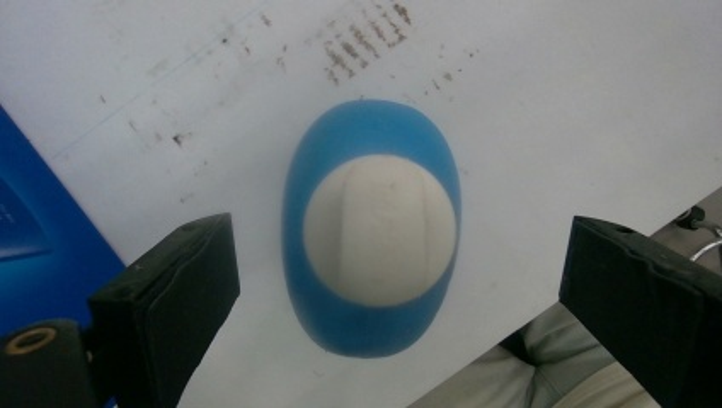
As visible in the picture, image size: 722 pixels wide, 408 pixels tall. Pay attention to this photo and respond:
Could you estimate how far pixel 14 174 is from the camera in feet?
0.735

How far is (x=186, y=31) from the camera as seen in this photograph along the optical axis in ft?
0.835

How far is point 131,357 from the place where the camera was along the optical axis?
0.062 meters

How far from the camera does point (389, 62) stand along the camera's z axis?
0.856 feet

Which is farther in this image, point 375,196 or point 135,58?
point 135,58

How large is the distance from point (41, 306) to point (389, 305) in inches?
8.06

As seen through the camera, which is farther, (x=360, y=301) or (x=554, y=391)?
(x=554, y=391)

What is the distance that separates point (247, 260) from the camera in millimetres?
266

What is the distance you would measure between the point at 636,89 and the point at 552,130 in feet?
0.224

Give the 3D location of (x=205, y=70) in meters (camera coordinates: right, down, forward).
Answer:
(-0.109, -0.094, 0.256)

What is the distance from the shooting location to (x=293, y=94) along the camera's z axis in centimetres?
26.0

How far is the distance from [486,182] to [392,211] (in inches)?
8.51

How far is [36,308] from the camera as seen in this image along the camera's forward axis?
0.611 ft

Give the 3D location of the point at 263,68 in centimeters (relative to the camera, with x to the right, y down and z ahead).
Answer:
(-6.9, -9.5, 25.8)

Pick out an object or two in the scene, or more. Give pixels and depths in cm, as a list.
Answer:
- white cap (380,230): 7.1 cm

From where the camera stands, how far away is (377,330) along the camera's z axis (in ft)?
0.324

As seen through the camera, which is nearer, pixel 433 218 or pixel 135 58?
pixel 433 218

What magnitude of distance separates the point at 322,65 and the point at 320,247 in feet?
0.699
